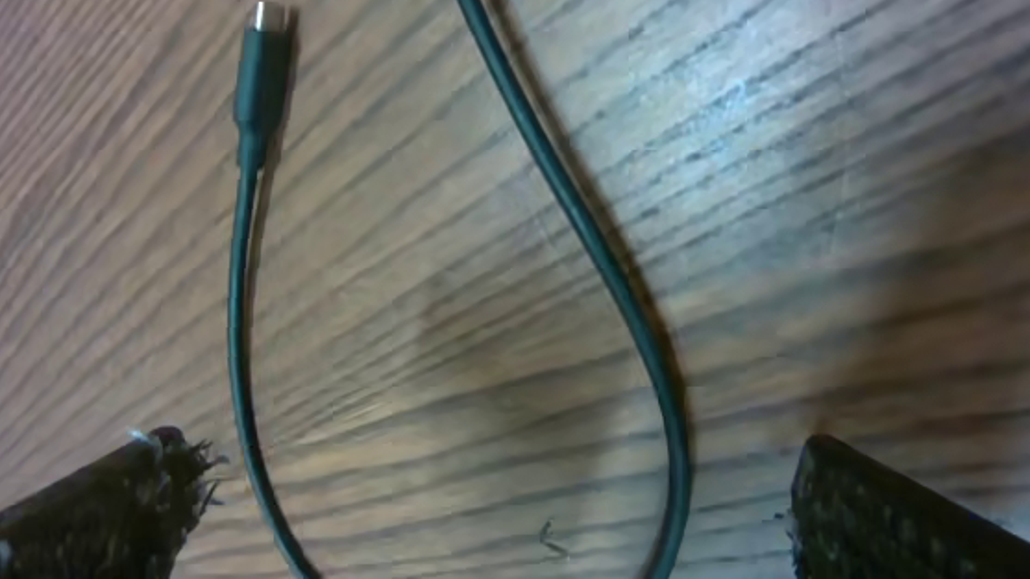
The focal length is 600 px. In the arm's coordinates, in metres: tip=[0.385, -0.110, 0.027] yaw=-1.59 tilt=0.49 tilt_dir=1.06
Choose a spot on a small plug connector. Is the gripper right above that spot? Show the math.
Small plug connector: at (265, 60)
Where the gripper would land: (579, 377)
Offset right in the image ≈ -0.080 m
Offset up in the image ≈ 0.066 m
Image right, in the arm's axes = (cos(yaw), sin(yaw)) = (cos(-1.59), sin(-1.59)) = (-0.019, -1.000)
Image up, in the arm's axes = (-sin(yaw), cos(yaw)) = (1.000, -0.019)
Move = offset right × image right + offset up × image up = -0.080 × (-0.019, -1.000) + 0.066 × (1.000, -0.019) = (0.068, 0.079) m
Goal = tip + move = (0.385, -0.110) + (0.068, 0.079) = (0.453, -0.031) m
Length of the move = √(0.068² + 0.079²) = 0.104 m
Lined up (within 0.02 m)? 0.104 ≥ 0.02, so no
